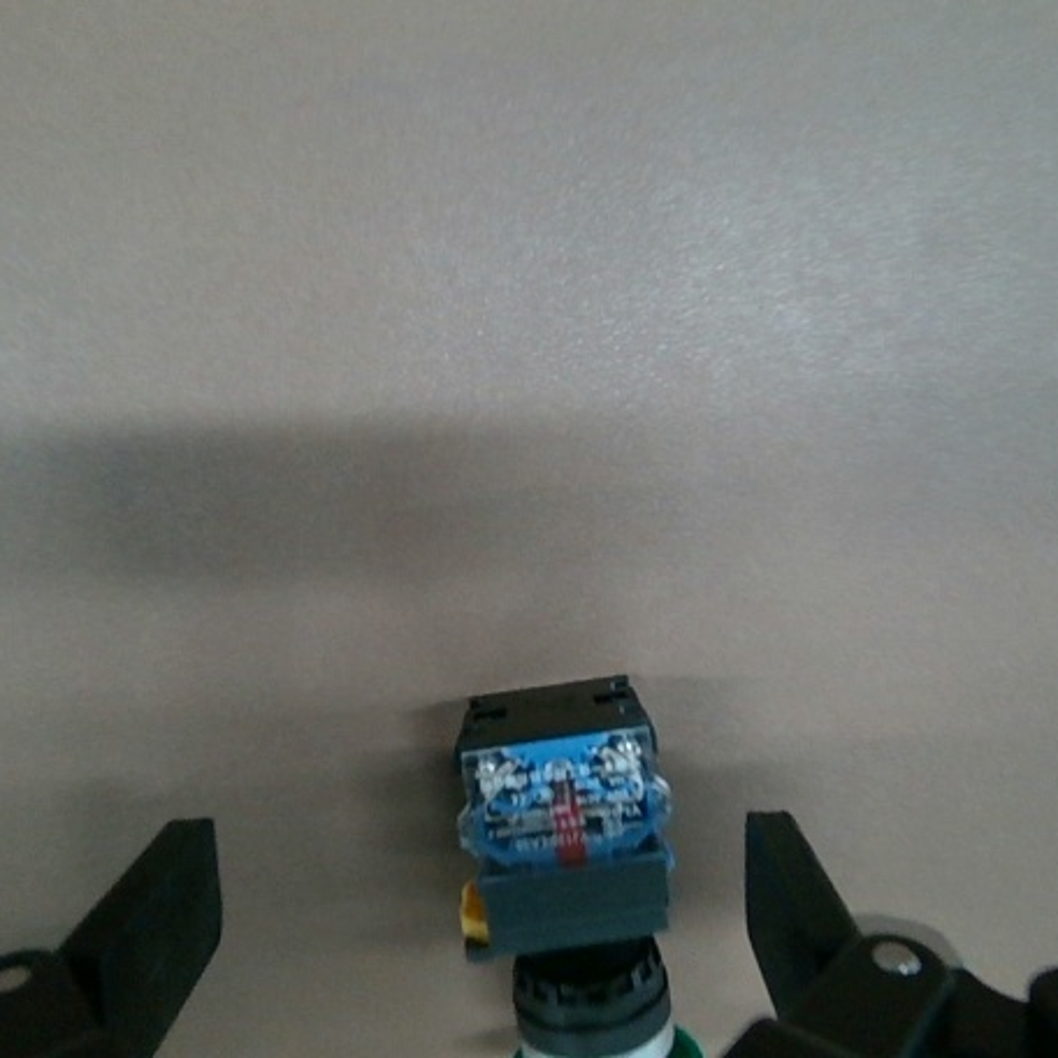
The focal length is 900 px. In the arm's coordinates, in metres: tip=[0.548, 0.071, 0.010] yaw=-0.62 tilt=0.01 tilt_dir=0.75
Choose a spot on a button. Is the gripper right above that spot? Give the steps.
Button: at (562, 841)
Where the gripper would land: (482, 831)
Offset right in the image ≈ 0.014 m
Offset up in the image ≈ 0.008 m
Image right, in the arm's axes = (cos(yaw), sin(yaw)) = (cos(-0.62), sin(-0.62)) = (0.814, -0.581)
Image up, in the arm's axes = (-sin(yaw), cos(yaw)) = (0.581, 0.814)
Move = offset right · image right + offset up · image up = 0.014 · (0.814, -0.581) + 0.008 · (0.581, 0.814) = (0.016, -0.002) m
New position = tip + move = (0.548, 0.071) + (0.016, -0.002) = (0.564, 0.069) m
Length of the move = √(0.016² + (-0.002)²) = 0.016 m
Lined up (within 0.02 m)? 0.016 < 0.02, so yes
